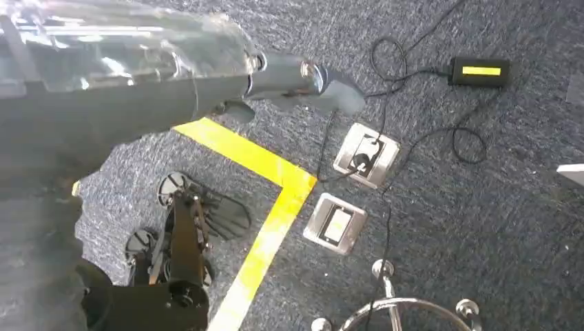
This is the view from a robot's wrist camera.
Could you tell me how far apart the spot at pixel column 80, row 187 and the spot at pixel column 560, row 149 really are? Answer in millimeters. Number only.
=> 1151
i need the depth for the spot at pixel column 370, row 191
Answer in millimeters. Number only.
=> 687
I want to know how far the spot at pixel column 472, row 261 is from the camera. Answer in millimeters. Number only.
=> 673
